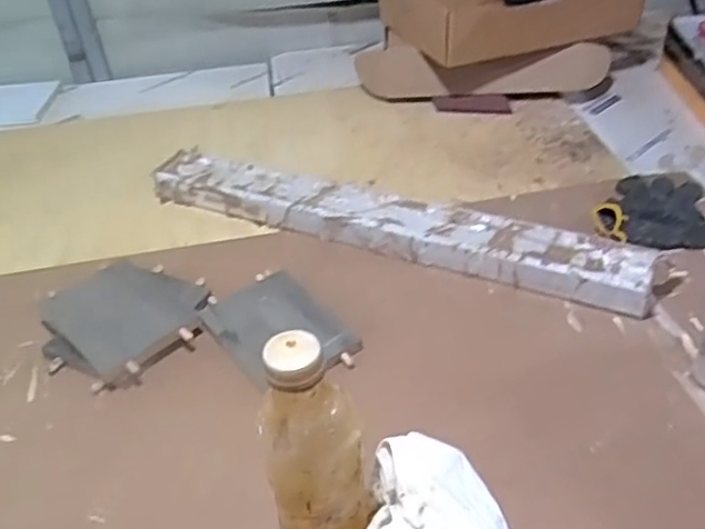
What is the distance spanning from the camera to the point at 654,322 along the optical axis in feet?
2.464

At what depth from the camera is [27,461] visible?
65.4 centimetres

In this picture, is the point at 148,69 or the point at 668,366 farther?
the point at 148,69

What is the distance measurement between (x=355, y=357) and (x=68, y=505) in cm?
30.2

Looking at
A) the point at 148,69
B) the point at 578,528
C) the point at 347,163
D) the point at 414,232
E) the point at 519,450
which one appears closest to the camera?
the point at 578,528

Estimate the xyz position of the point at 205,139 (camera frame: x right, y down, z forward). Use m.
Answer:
(-0.253, -0.215, 1.184)

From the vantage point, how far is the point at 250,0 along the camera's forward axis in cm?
139.5

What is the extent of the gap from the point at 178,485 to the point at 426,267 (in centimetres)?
38.3

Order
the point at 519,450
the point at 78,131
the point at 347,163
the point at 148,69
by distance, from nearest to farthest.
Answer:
the point at 519,450
the point at 347,163
the point at 78,131
the point at 148,69

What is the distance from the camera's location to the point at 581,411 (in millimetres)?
671

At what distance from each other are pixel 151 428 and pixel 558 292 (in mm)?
461

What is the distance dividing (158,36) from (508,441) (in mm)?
1118

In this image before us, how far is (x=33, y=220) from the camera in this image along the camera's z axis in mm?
989

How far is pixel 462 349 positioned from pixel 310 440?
11.70 inches

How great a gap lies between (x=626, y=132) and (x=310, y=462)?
0.919 meters

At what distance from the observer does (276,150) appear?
113.8cm

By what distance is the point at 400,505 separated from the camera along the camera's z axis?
496 millimetres

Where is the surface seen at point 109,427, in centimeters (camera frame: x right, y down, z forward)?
(-24.0, 16.1, 67.8)

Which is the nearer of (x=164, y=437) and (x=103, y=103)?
(x=164, y=437)

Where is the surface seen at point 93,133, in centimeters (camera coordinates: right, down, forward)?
(-45.8, -23.1, 121.9)

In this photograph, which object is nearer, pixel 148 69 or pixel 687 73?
pixel 687 73

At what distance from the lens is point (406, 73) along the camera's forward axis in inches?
47.06

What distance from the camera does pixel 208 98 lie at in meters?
1.309
